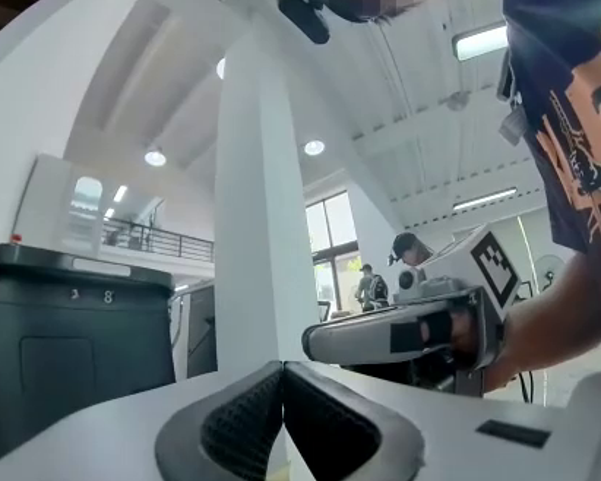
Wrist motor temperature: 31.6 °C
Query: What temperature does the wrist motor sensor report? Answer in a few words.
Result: 31.6 °C
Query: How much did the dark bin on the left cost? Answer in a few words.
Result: Can't tell from the photo.
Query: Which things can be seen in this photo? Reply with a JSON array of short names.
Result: ["dark bin", "white pillar", "gripper fingers", "black and white square marker", "ceiling lights", "window", "railing", "people"]
Query: In terms of depth, which comes first from the camera: pixel (215, 415) or pixel (307, 282)?
Result: pixel (215, 415)
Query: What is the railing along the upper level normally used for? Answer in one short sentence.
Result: It keeps people from falling off the edge.
